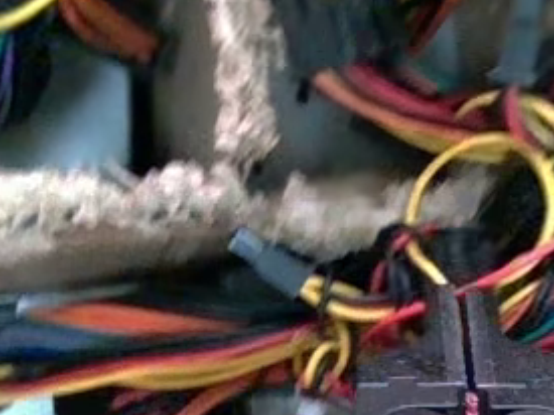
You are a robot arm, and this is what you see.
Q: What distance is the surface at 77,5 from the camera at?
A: 8 inches
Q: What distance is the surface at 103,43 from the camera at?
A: 8 inches
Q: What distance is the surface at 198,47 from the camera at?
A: 7 inches
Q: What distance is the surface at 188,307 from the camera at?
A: 7 inches
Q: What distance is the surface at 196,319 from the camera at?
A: 7 inches
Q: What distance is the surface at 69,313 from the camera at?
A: 7 inches
